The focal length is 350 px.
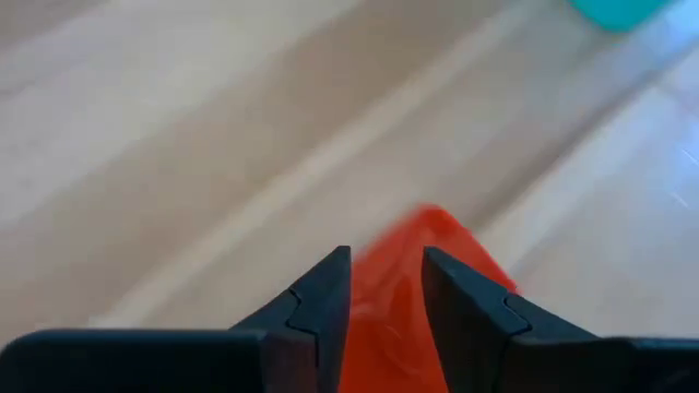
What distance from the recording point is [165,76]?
14.8 cm

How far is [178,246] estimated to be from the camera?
126mm

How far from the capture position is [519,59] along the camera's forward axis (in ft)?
0.57

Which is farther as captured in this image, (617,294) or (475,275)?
(617,294)

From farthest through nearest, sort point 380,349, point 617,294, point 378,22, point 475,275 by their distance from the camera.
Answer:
point 378,22, point 617,294, point 380,349, point 475,275

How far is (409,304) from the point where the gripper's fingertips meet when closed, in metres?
0.02

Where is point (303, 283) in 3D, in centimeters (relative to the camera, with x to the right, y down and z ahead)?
(-1.1, 1.8, 7.8)

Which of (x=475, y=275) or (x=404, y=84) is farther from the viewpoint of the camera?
(x=404, y=84)

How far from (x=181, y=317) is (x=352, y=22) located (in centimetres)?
14.7

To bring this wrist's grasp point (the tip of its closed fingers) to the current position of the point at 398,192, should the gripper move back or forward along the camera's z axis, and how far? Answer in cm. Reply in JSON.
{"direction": "forward", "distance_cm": 3.4}

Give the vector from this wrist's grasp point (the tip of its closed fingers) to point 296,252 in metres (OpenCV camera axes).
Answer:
(-0.031, 0.000, 0.021)

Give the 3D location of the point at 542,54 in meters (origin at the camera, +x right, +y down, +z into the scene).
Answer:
(0.097, -0.074, 0.179)

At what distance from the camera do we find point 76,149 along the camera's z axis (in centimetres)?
13.3

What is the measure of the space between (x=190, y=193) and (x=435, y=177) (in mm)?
97

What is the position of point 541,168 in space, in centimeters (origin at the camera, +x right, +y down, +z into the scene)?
(8.3, -1.4, 15.6)

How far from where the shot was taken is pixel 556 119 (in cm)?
16.6

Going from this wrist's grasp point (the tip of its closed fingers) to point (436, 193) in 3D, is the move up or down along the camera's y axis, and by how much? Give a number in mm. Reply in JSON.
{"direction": "up", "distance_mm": 22}

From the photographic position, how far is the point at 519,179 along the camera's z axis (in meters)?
0.15

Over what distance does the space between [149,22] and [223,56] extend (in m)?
0.04

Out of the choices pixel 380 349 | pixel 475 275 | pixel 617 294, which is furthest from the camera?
pixel 617 294

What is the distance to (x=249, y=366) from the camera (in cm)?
3.5

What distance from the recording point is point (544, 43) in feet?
0.59

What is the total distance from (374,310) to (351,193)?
0.149ft

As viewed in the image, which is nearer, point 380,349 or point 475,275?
point 475,275

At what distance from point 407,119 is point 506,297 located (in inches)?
3.96

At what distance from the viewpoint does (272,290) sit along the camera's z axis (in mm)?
125

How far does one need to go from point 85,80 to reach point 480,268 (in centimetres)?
17.5
